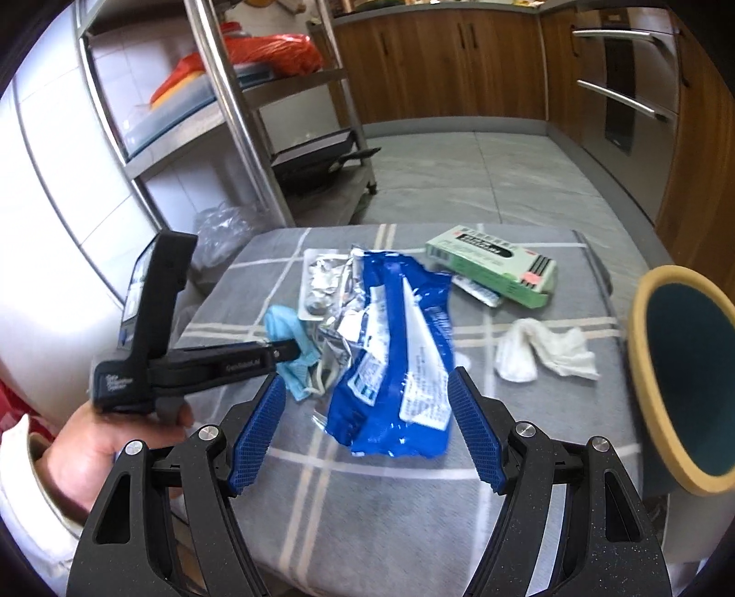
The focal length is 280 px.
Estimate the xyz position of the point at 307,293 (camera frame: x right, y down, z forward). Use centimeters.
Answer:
(-5.4, -1.0, 24.9)

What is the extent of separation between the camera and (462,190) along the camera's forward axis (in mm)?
857

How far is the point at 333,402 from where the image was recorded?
16.4 cm

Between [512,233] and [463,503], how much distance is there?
30.1 cm

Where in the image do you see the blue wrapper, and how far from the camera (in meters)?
(395, 349), 0.203 meters

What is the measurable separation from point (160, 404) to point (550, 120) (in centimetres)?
174.2

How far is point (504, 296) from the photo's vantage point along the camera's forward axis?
25.1cm

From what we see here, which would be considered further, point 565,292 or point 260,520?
point 565,292

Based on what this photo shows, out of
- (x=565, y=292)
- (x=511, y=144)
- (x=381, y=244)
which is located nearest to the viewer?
(x=565, y=292)

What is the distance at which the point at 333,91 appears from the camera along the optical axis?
126.9cm

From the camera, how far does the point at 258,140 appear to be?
33.9 centimetres

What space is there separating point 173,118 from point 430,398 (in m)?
0.522

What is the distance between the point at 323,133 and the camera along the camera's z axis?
4.153 ft

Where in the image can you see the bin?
(680, 386)

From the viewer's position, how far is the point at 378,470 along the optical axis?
0.590ft

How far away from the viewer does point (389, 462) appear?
182 mm

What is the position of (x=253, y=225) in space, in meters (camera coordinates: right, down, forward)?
(-0.294, -0.201, 0.667)

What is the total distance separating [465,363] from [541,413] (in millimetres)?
76

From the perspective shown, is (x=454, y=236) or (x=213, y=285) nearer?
(x=454, y=236)
